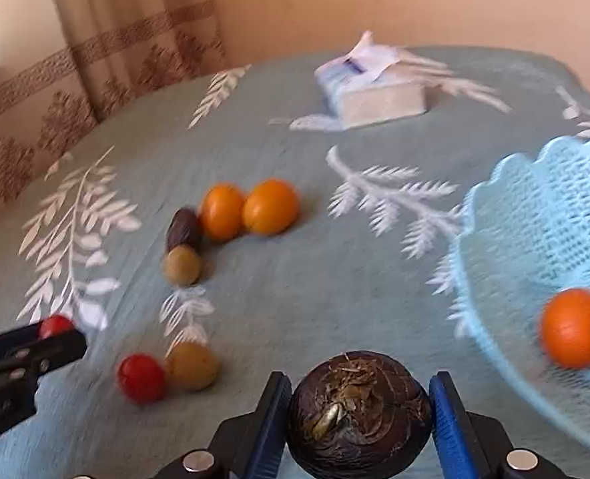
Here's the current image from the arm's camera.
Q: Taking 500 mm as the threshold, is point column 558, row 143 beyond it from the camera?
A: no
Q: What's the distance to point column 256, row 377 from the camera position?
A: 206 mm
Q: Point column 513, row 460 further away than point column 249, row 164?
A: no
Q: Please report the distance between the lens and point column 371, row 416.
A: 95 mm
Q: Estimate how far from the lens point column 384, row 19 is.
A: 1045 mm
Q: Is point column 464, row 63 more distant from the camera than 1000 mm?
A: no
